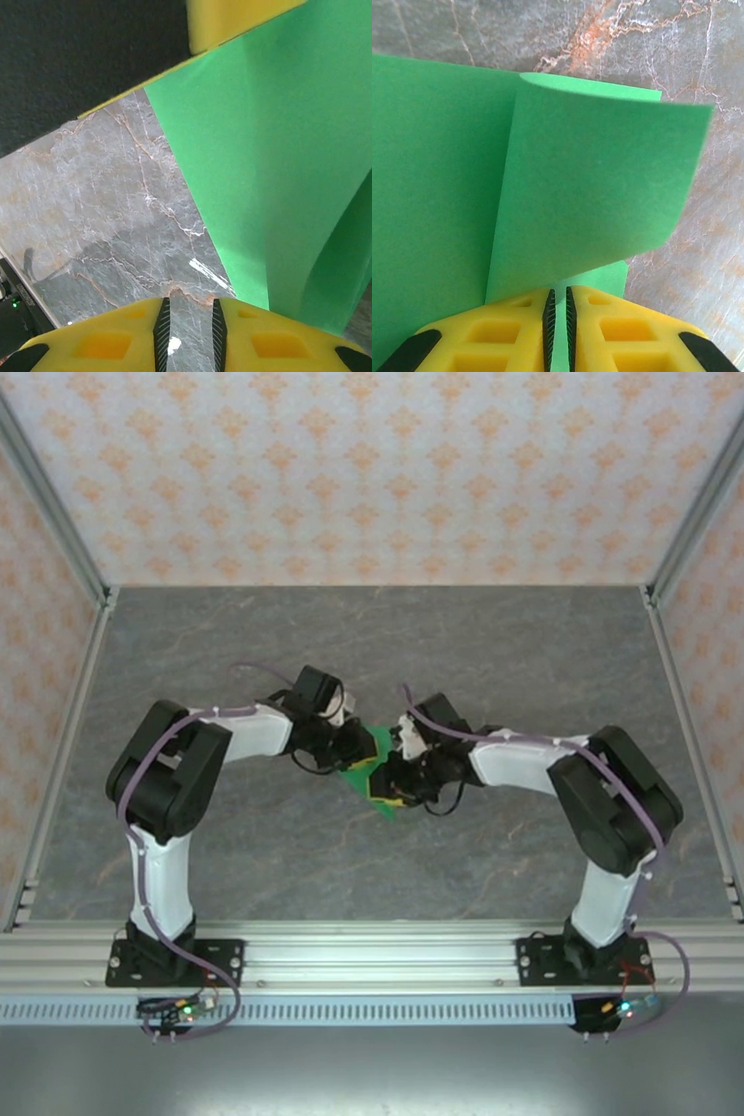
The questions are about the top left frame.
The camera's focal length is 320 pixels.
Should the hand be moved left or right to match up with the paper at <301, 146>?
right
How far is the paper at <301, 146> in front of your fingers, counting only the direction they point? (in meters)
about 0.011 meters
